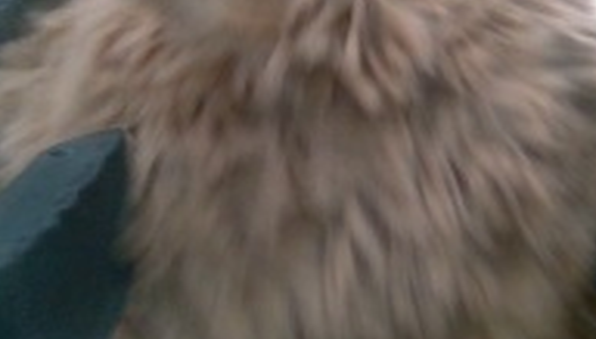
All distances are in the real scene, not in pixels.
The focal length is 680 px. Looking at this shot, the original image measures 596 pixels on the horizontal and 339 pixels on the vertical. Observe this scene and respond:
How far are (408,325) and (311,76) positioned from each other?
0.119ft

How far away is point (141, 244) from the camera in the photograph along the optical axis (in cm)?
9.6

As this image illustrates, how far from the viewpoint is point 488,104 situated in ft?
0.307

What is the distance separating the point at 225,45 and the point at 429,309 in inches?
1.83

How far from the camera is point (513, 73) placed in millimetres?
95

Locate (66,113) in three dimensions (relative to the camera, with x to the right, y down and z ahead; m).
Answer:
(-0.036, -0.009, 0.105)

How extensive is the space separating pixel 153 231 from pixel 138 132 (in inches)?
0.58

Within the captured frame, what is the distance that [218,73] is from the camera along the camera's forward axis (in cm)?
9.5

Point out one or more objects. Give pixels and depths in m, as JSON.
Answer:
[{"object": "bear", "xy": [349, 144], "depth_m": 0.092}]

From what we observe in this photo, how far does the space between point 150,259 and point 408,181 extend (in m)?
0.038

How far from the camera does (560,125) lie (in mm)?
96

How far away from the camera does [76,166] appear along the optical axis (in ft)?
0.285

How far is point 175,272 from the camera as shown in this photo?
9.6 centimetres

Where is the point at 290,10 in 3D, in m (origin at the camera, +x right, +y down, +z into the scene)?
(-0.001, -0.022, 0.093)

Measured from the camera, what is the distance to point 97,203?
8.6cm
